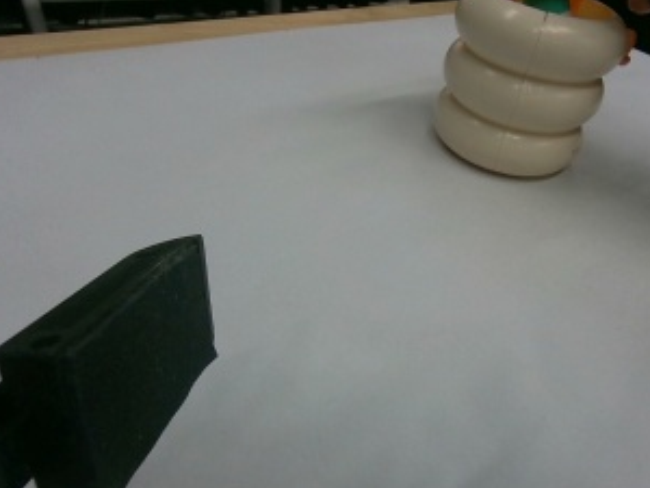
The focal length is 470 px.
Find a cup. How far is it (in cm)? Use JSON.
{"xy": [529, 59], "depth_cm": 25.4}
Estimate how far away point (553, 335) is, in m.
0.209
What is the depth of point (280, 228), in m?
0.232
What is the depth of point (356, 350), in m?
0.186
